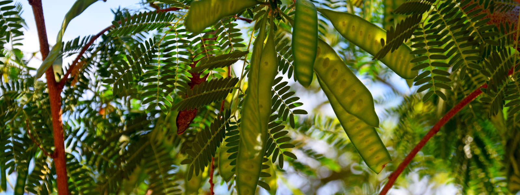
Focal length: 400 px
What is the longest dimension of the drooping pod located at (348, 103)?
~0.136 m.
How wide is the flat seed pod located at (371, 41), for grasping purposes?
~0.021 m.
